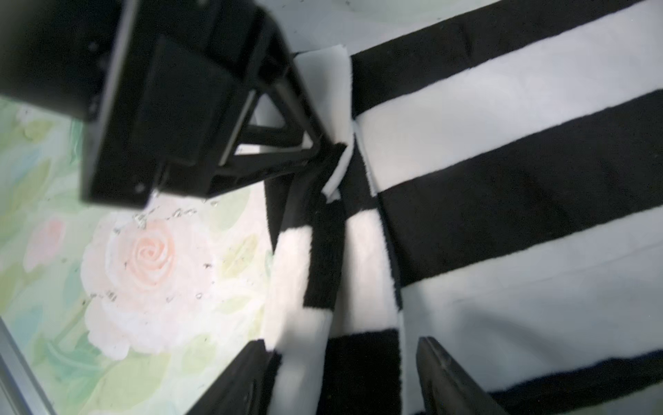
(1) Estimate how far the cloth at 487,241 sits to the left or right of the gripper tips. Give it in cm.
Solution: 9 right
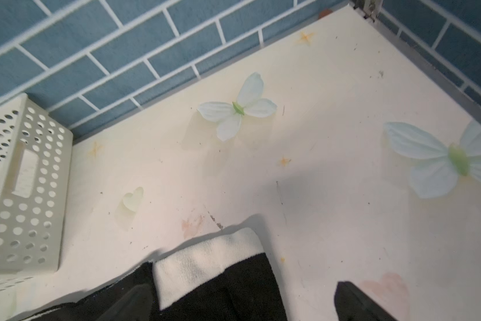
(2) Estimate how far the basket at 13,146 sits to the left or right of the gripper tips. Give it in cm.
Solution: 29 left
